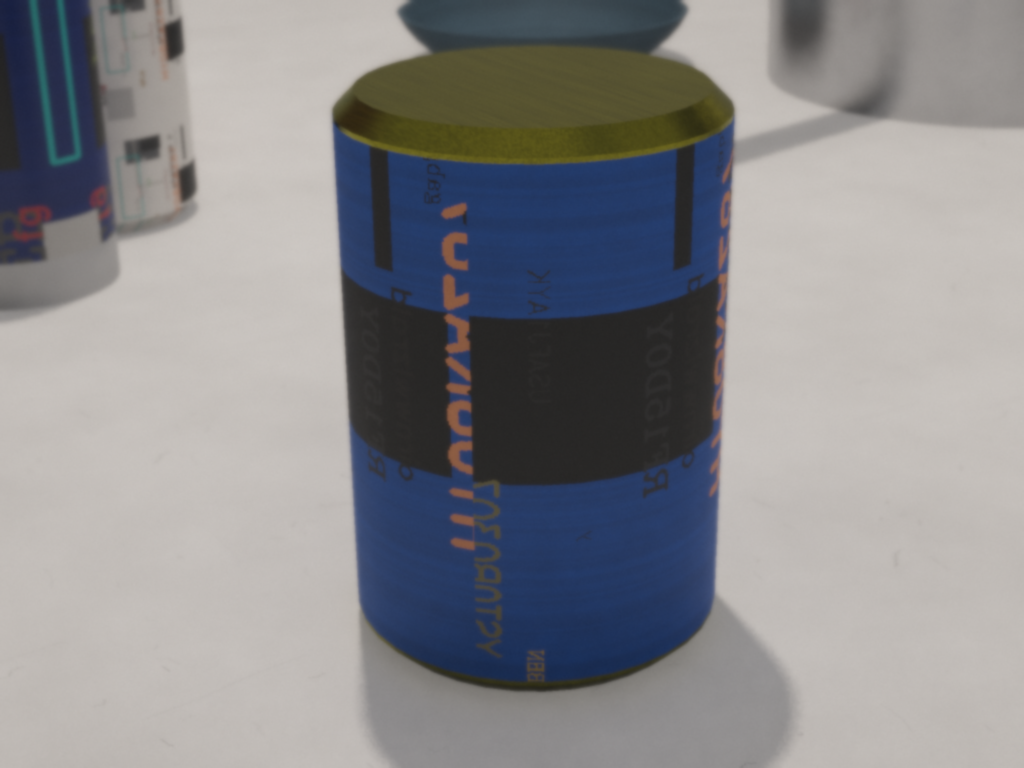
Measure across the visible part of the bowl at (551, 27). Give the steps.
True span: about 12.9 cm
Edges: (405, 27), (679, 27)
Span in pixels = 679 - 405 = 274 px
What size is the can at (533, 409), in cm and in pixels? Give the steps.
True span: about 12.6 cm
Edges: (533, 46), (533, 691)
Span in pixels = 691 - 46 = 645 px
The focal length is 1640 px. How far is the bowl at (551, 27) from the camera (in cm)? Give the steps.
Distance from the camera = focal length * true span / span in pixels = 1640 * 12.9 / 274 = 77.2 cm
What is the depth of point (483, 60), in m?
0.32
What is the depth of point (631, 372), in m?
0.29
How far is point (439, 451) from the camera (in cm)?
29.4
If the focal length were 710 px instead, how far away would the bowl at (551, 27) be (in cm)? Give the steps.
Distance from the camera = focal length * true span / span in pixels = 710 * 12.9 / 274 = 33.4 cm
